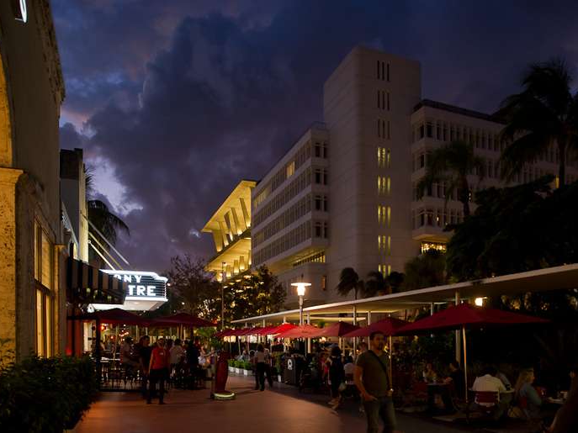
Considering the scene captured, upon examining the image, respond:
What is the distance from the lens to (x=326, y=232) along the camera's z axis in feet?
229

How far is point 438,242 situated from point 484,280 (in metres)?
52.5

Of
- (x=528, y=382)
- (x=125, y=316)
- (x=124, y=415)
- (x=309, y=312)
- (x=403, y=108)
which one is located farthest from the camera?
(x=403, y=108)

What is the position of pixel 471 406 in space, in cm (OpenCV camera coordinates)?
(426, 444, 1595)

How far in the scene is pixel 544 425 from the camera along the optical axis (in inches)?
422

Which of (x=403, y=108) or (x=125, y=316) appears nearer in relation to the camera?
(x=125, y=316)

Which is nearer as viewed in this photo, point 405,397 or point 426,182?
point 405,397

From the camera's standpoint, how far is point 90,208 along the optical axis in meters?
41.8

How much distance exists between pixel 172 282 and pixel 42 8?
59706mm

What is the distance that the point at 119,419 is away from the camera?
15.5 m

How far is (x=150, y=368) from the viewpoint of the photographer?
64.0 ft

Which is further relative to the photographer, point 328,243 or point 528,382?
point 328,243

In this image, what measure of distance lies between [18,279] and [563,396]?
32.7 ft

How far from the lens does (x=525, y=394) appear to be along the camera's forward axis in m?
12.5

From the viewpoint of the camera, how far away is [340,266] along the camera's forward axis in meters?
67.1

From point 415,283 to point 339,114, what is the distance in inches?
1000

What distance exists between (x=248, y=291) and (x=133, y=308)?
16.7m

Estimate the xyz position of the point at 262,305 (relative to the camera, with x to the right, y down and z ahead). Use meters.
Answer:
(-2.27, 7.76, 59.46)

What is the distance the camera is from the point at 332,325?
80.9 ft

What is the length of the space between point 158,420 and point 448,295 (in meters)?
9.42

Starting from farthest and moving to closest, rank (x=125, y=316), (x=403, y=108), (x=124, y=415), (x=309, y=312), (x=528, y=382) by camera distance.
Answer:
(x=403, y=108) → (x=309, y=312) → (x=125, y=316) → (x=124, y=415) → (x=528, y=382)

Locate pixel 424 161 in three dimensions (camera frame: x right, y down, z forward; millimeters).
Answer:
(13039, -5265, 65790)

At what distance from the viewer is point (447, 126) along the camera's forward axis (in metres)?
66.4
